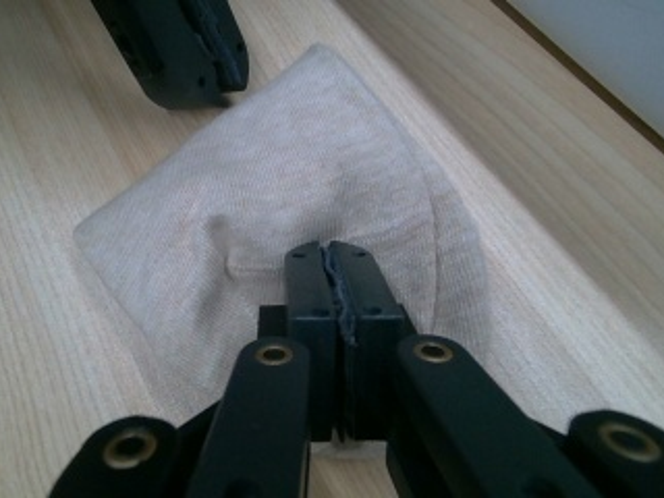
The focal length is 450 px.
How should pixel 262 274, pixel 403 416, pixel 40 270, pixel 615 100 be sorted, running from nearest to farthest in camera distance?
pixel 403 416
pixel 262 274
pixel 40 270
pixel 615 100

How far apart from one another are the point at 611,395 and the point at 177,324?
0.105 metres

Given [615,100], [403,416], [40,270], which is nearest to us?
[403,416]

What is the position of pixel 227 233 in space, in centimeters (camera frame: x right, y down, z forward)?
(-2.4, -0.3, 9.9)

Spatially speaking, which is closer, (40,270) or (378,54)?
(40,270)

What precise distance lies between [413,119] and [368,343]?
3.89 inches

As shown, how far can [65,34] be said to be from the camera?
15.4 centimetres

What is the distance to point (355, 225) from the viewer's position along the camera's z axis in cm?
10.2

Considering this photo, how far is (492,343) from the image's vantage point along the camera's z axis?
11.9 cm

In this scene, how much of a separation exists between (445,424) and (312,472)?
66 mm

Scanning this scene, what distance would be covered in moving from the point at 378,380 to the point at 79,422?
3.37 inches

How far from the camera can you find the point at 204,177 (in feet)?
0.345

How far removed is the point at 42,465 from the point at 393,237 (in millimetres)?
101

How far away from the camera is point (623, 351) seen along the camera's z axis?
0.395ft

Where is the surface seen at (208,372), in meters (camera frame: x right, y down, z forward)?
(-0.026, 0.026, 0.094)

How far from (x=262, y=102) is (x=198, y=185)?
0.029m

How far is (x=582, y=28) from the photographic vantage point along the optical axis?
5.49 inches

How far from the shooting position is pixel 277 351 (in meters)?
0.059

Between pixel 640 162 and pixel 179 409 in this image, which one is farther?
pixel 640 162

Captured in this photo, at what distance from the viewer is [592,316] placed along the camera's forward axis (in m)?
0.123

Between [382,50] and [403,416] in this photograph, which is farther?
[382,50]

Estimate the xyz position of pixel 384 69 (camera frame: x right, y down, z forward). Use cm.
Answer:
(1.7, -5.9, 15.1)

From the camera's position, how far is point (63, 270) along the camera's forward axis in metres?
0.122
